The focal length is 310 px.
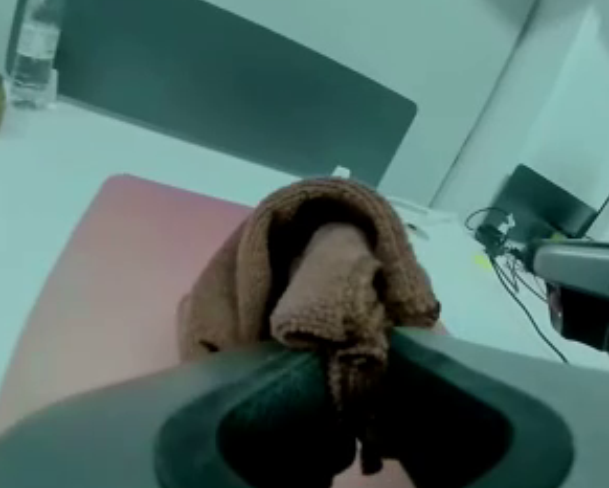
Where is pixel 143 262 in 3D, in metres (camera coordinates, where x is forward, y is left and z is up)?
(0.300, 0.155, -0.021)

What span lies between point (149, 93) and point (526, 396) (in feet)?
2.005

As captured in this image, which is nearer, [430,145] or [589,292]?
[589,292]

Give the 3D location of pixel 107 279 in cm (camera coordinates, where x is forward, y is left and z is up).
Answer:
(26.5, 17.1, -3.5)

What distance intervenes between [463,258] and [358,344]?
2.165 ft

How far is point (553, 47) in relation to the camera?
2.215 ft

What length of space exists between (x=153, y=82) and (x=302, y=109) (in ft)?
0.889

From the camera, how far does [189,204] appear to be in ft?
1.357

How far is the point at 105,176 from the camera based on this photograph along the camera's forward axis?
0.382 meters

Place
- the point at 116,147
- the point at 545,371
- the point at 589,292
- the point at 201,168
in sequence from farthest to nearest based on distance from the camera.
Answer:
1. the point at 201,168
2. the point at 116,147
3. the point at 589,292
4. the point at 545,371

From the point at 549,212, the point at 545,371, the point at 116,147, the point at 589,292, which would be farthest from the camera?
the point at 549,212

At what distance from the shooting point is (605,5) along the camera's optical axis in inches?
21.48

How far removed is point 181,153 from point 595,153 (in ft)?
4.744

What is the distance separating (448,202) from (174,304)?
1006 millimetres

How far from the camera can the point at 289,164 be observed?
0.630 metres

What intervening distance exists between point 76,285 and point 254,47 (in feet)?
1.459

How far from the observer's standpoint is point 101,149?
42.4 cm

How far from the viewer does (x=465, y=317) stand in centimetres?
44.8

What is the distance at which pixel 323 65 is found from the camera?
1.687 ft

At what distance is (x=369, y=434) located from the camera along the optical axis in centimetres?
9.8

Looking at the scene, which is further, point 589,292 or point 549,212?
point 549,212

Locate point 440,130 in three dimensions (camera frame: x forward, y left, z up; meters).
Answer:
(0.933, -0.448, 0.369)

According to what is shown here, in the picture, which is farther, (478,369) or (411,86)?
(411,86)
